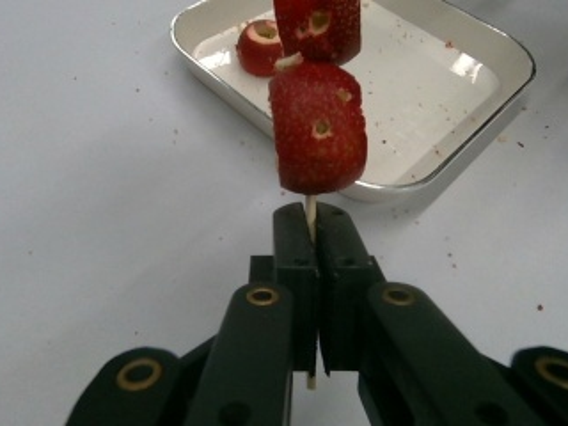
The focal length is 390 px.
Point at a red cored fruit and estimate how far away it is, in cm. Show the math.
Location: (316, 93)
Endpoints: (311, 62), (326, 190)
Apparent size = √((326 − 311)² + (190 − 62)²) = 129 px
Actual size ≈ 2.8 cm
Distance from the camera = focal length × actual size / apparent size = 390 × 2.8 / 129 = 8.5 cm
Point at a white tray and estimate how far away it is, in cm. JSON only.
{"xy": [441, 70], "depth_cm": 21.4}
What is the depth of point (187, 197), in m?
0.157
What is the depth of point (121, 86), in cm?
19.0
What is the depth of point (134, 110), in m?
0.181
